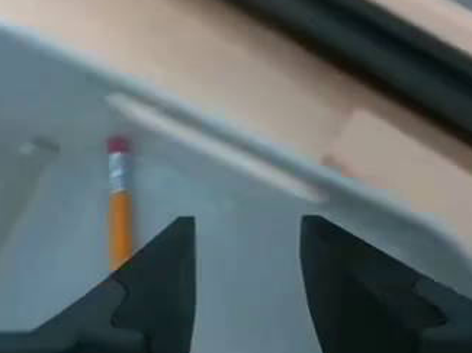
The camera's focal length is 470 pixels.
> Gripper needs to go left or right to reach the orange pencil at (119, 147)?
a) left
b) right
a
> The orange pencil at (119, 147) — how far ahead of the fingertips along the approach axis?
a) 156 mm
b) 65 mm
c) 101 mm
b
